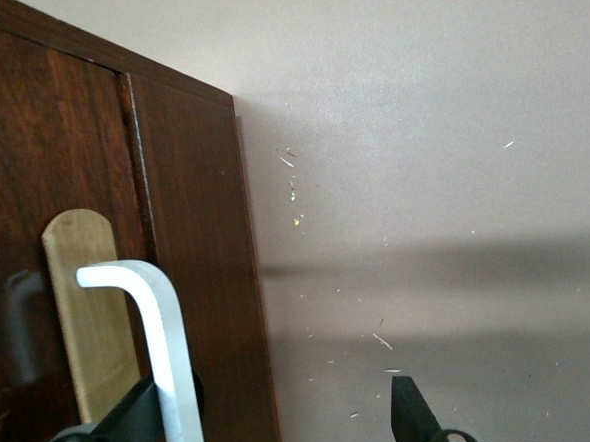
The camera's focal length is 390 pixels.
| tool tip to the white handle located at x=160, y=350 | 5.5 cm |
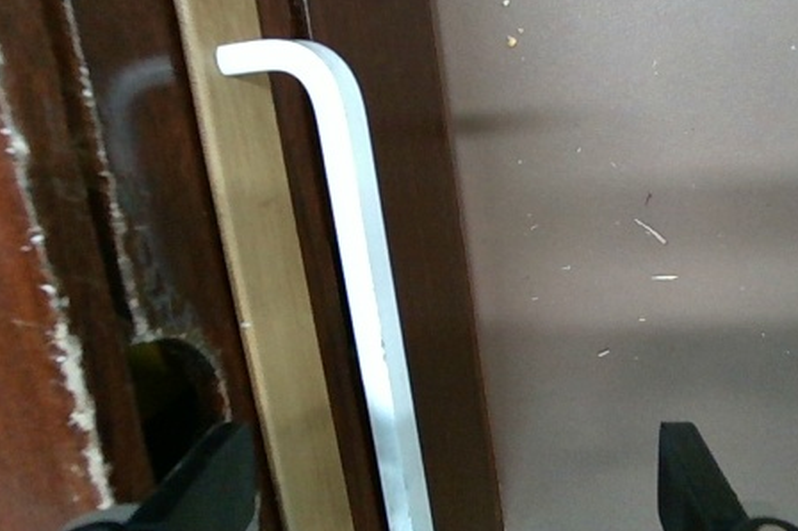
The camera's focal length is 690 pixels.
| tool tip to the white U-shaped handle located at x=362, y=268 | 4.9 cm |
